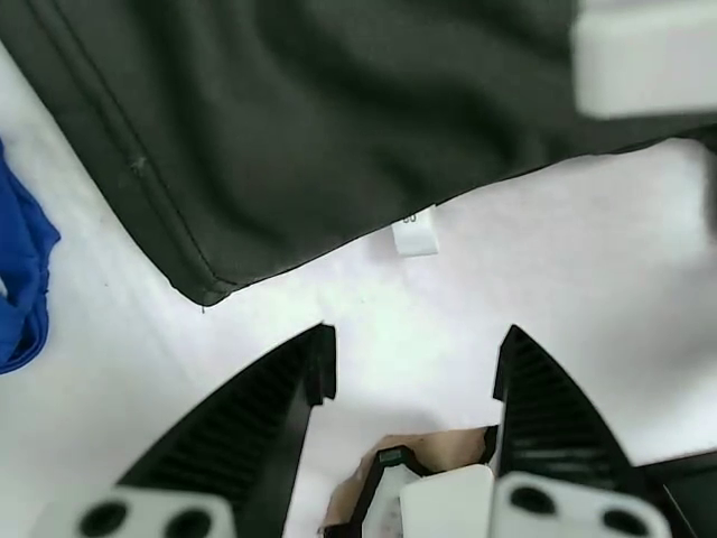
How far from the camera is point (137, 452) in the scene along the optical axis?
243 mm

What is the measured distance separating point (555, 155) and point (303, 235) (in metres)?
0.08

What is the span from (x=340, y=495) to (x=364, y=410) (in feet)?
0.20

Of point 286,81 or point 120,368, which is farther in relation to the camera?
point 120,368

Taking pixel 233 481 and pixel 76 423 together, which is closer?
pixel 233 481

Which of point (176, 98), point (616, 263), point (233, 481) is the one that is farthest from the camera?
point (616, 263)

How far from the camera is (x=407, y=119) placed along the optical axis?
15.9 centimetres

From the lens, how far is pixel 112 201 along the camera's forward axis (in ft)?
0.53

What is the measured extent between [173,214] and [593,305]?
0.539 ft

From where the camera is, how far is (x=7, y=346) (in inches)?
6.82

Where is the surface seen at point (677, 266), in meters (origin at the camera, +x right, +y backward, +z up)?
(0.124, -0.198, 0.001)

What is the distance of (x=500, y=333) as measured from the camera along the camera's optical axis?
213 mm

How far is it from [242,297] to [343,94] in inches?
3.52

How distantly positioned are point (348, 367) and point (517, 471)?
0.14 metres

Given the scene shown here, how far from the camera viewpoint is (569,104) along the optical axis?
0.510 ft

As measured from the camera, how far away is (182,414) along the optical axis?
231 mm

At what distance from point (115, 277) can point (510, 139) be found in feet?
0.50

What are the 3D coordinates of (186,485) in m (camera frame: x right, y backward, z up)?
(-0.027, -0.080, -0.034)

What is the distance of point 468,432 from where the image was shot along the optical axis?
244 millimetres

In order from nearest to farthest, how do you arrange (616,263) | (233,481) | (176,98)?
1. (233,481)
2. (176,98)
3. (616,263)

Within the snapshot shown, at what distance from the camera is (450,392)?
0.747 feet

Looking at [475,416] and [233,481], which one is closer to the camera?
[233,481]

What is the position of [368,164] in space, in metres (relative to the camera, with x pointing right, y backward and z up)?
(0.003, -0.163, 0.034)
